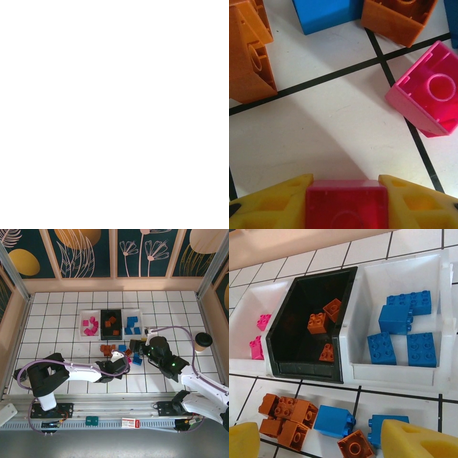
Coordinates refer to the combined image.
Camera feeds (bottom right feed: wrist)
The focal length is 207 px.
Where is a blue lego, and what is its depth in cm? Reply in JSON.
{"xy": [334, 421], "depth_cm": 25.0}
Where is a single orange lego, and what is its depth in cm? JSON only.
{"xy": [355, 449], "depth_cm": 23.5}
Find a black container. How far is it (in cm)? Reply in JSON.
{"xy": [304, 367], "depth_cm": 30.4}
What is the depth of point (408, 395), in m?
0.26
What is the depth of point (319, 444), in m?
0.28
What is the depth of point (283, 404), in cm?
31.0
